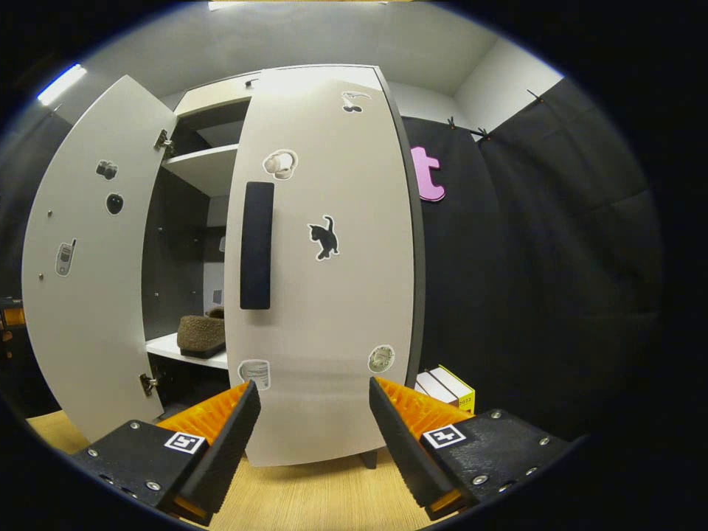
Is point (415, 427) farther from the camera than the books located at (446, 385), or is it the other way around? books located at (446, 385)
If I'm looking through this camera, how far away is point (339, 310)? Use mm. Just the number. 340
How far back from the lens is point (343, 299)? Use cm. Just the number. 34.2
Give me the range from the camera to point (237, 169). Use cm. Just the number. 33.9
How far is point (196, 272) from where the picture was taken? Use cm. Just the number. 56.8
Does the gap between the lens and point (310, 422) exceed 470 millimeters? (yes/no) No.
